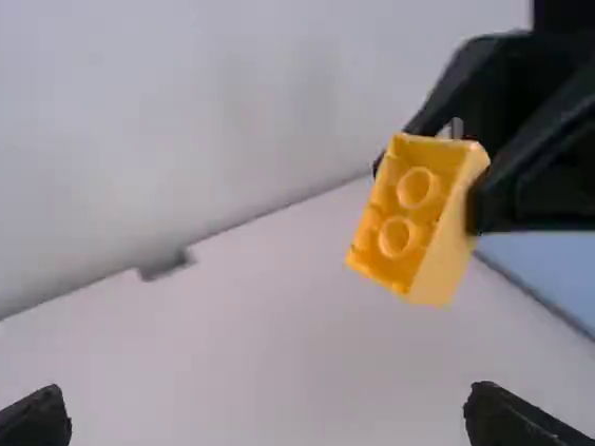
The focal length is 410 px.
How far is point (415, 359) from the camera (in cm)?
43.2
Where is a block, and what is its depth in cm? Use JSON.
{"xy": [410, 245], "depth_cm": 11.7}
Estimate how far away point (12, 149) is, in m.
0.352
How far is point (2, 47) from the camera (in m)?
0.303
